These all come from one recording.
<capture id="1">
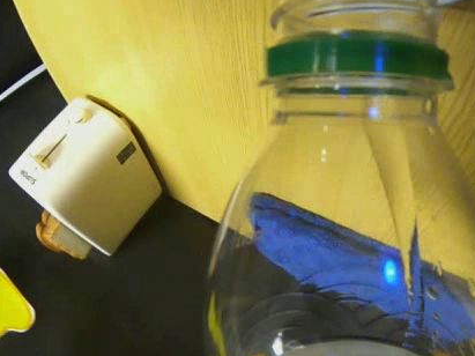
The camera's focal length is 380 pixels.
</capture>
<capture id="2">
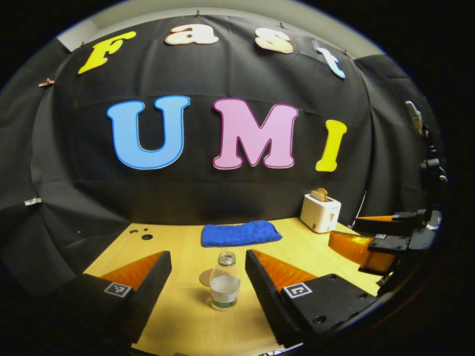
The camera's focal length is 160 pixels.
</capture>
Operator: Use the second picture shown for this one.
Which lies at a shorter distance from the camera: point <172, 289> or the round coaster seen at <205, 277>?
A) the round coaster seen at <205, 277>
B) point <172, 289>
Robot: B) point <172, 289>
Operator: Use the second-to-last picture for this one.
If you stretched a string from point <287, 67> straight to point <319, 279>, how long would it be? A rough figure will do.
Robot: 2in
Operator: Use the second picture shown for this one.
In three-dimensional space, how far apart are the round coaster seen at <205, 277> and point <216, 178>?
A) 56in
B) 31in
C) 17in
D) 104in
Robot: C) 17in
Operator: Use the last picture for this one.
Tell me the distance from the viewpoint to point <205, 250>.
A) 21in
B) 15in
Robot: A) 21in
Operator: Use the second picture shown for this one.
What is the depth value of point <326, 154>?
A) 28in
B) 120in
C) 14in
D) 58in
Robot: A) 28in
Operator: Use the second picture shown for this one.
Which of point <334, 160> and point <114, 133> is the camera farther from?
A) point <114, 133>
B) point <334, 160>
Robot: B) point <334, 160>
